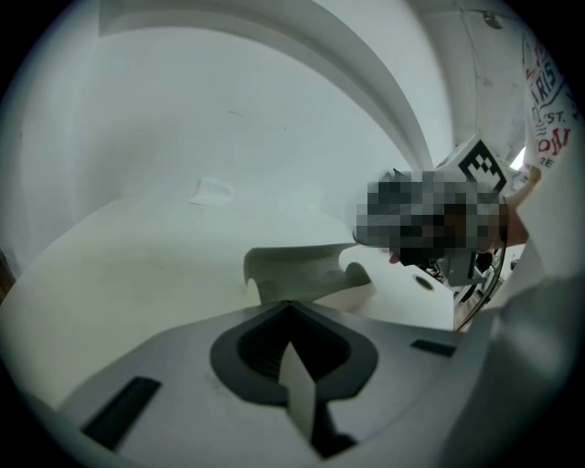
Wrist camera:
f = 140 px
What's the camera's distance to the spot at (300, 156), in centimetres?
49.2 cm
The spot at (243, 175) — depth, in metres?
0.428 m
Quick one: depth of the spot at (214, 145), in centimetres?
34.1 cm
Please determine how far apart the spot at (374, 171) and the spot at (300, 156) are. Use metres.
0.553 m
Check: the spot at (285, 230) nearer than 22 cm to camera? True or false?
False
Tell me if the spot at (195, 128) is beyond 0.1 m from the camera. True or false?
True
